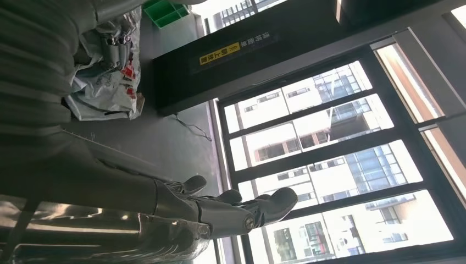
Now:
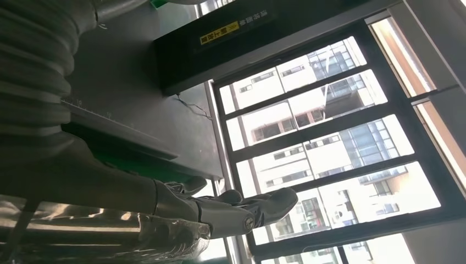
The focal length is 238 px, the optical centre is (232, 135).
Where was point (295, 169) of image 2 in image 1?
[299, 191]
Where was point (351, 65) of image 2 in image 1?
[356, 88]
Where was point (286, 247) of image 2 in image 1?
out of view
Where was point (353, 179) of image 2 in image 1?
[359, 205]
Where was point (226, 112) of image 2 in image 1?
[230, 131]
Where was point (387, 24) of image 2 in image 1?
[393, 50]
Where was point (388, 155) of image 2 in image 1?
[395, 180]
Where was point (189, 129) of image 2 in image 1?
[186, 150]
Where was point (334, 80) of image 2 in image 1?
[340, 103]
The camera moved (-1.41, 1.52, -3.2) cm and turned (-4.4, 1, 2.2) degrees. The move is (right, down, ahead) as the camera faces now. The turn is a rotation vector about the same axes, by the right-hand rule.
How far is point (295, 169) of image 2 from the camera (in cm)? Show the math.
In image 1: (299, 191)
Lens distortion: small
Without the rotation = (299, 191) rotated by (4.4, -1, -2.2) degrees = (295, 169)
Parallax in x = 295 - 295 = 0 px, too small to triangulate
Depth by eye ≈ 303.7 cm
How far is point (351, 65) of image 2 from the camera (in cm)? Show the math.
In image 1: (356, 88)
Lens distortion: small
Without the rotation = (356, 88) rotated by (4.4, -1, -2.2) degrees = (351, 64)
Parallax in y = 64 - 65 = -1 px, too small to triangulate
Depth by eye ≈ 313.6 cm
